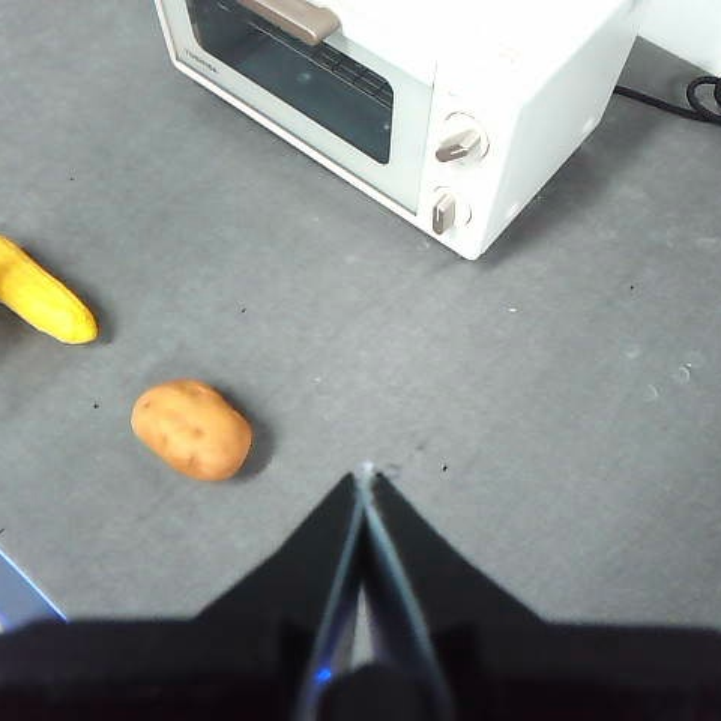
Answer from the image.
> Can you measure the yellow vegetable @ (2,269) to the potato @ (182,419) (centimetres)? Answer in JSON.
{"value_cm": 21.2}
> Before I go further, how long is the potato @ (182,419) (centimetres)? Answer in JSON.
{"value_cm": 8.7}
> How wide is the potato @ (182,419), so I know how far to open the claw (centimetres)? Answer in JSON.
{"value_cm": 5.8}
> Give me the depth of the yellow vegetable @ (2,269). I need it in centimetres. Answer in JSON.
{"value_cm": 55.0}
